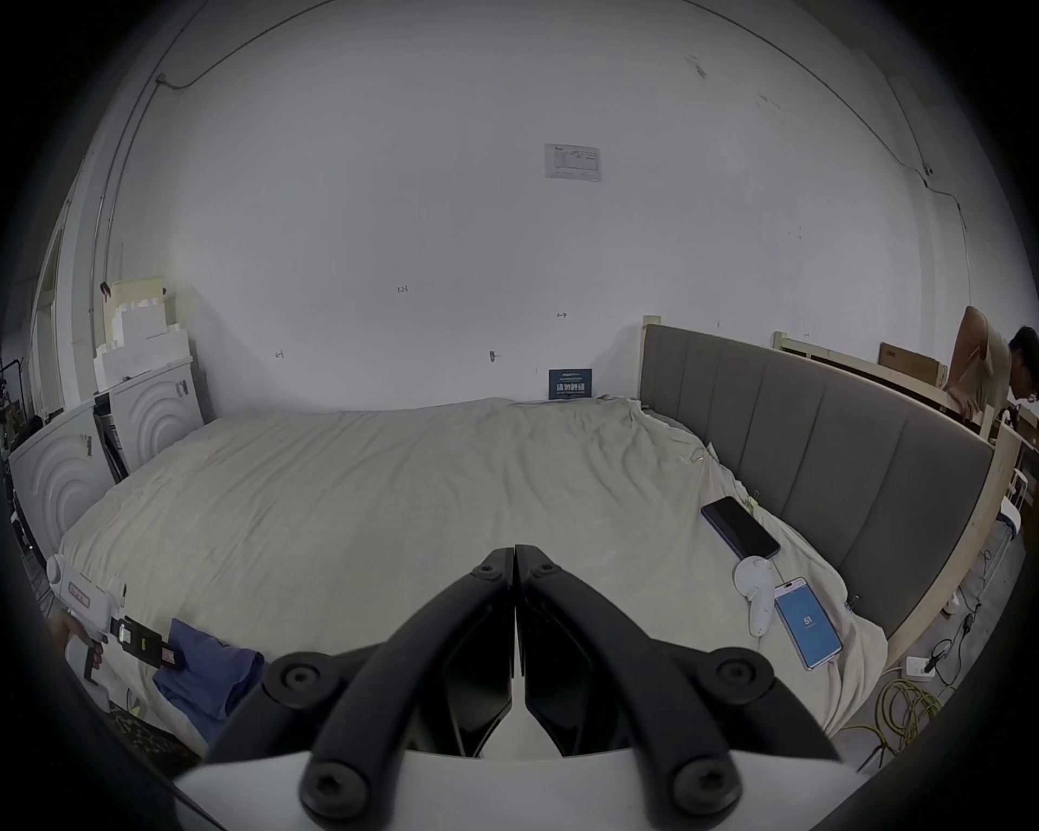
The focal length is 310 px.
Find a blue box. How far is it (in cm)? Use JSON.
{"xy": [564, 382], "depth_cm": 123.2}
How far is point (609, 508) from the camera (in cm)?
54.5
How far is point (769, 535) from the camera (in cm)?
39.8
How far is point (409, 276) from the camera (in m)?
1.05
